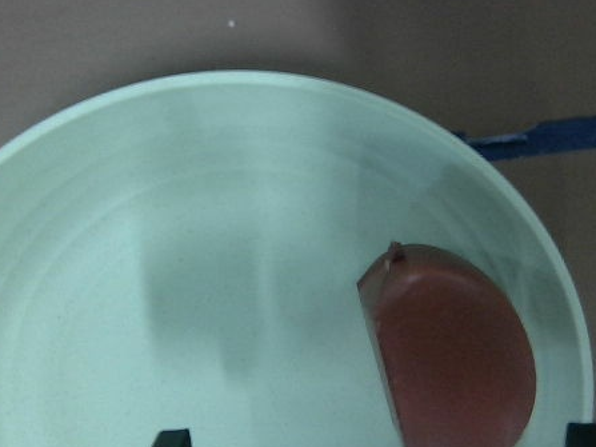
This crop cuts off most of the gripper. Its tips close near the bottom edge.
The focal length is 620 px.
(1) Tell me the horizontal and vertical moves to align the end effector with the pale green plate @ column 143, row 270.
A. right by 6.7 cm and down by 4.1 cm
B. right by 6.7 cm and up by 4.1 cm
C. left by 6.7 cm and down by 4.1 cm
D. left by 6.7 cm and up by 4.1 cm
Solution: D
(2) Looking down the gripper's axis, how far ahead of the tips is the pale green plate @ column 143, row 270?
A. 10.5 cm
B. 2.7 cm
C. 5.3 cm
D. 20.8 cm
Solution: B
